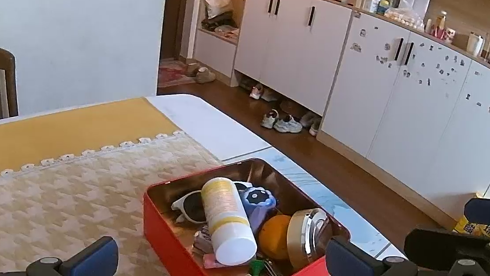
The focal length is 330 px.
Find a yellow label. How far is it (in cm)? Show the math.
Position in the image: (228, 220)
Opposite edges: (209, 228), (247, 219)
Span in the image = √((247 − 209)² + (228 − 219)²) = 39 px
Actual span ≈ 4.1 cm
Depth = focal length × actual span / span in the image = 330 × 4.1 / 39 = 34.7 cm
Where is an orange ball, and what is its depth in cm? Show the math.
Position in the image: (275, 236)
Opposite edges: (272, 260), (275, 215)
Span in the image = √((275 − 272)² + (260 − 215)²) = 45 px
Actual span ≈ 5.2 cm
Depth = focal length × actual span / span in the image = 330 × 5.2 / 45 = 38.1 cm
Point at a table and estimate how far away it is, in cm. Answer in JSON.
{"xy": [5, 211], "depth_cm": 37.0}
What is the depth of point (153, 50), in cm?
142.0
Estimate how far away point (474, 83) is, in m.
1.353
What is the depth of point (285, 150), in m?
2.117
